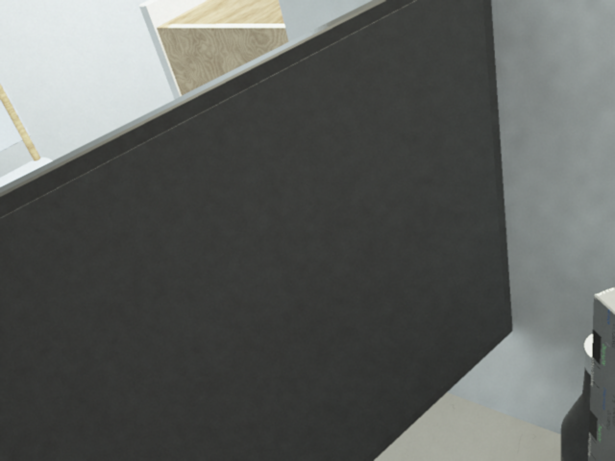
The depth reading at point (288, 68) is 32.1cm.
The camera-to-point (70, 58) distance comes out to 282.5cm.
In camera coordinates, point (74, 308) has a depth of 29.1cm.
